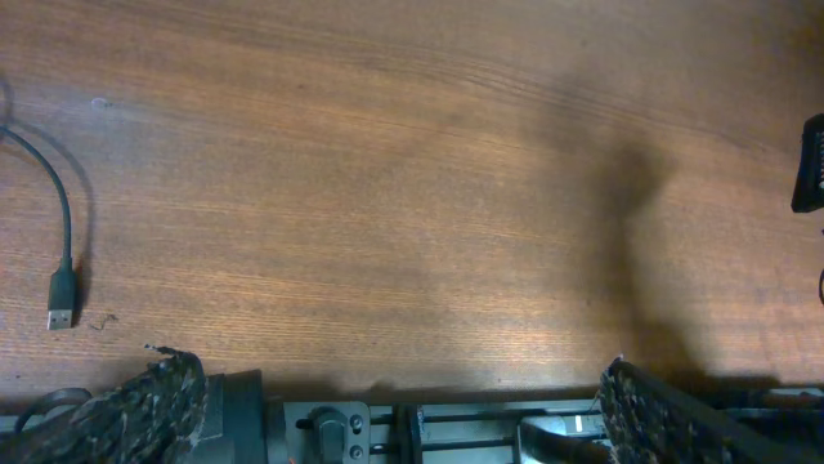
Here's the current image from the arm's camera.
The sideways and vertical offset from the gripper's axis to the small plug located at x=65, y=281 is 241mm to the left and 85mm down.
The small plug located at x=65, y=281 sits 308mm from the gripper's fingertips.
